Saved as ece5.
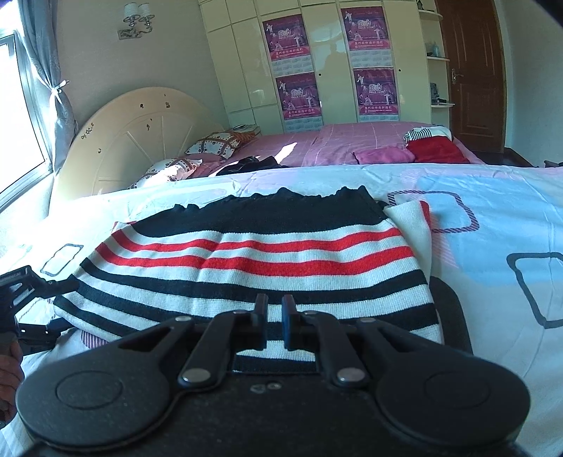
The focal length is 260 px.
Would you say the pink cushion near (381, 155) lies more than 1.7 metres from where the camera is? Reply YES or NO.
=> NO
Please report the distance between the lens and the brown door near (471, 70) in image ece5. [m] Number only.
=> 1.89
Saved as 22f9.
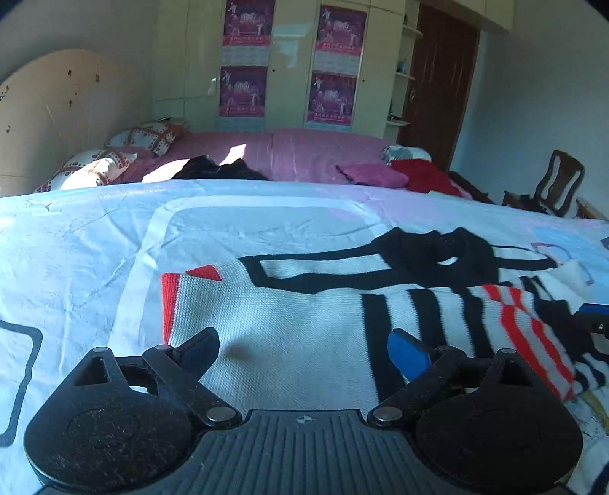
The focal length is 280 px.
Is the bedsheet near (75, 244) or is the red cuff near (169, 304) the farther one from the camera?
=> bedsheet
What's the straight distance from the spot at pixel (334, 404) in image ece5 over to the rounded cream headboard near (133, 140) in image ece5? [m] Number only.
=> 1.85
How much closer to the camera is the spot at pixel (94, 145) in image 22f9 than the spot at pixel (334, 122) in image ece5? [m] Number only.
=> 1.24
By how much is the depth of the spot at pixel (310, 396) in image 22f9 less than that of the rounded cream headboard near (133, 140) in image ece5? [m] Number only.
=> 1.33
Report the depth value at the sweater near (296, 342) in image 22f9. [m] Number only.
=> 0.16
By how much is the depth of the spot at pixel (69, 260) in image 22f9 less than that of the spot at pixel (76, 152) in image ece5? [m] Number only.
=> 0.86
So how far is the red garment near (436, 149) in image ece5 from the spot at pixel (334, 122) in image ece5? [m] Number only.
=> 1.58
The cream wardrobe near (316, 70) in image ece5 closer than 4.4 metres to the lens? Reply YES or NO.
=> YES
